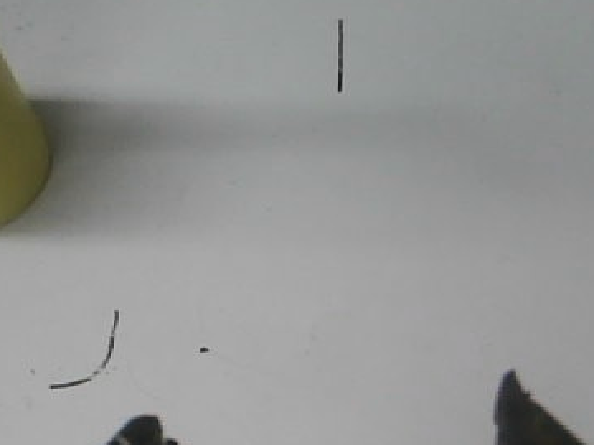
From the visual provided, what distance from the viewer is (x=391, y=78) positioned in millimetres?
364

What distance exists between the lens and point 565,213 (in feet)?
1.100

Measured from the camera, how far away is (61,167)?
34.2 centimetres

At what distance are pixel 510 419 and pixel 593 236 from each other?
0.238 metres

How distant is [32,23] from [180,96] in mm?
78

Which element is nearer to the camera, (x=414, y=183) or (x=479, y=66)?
(x=414, y=183)

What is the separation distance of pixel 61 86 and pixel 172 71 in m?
0.048

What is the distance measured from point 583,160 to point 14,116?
23.0 cm

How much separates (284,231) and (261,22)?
106mm

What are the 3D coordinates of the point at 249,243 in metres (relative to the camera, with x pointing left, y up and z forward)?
(0.019, -0.008, 0.328)

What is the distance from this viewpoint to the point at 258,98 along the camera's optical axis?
1.174 feet

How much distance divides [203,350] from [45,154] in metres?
0.104

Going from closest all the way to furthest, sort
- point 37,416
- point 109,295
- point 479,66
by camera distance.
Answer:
point 37,416 < point 109,295 < point 479,66

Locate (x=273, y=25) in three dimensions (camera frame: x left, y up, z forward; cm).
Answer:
(1.1, 9.0, 37.5)

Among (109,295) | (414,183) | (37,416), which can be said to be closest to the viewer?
(37,416)

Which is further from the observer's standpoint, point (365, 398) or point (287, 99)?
point (287, 99)

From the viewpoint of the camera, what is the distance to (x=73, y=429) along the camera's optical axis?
0.970 ft

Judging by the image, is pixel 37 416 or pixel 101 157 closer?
pixel 37 416

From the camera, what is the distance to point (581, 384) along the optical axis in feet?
0.995

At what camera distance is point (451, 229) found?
1.088 ft

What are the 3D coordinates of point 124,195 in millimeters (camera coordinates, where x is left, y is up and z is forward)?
(71, 11, 337)

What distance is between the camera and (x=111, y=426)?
0.296 metres

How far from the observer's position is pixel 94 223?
13.06 inches
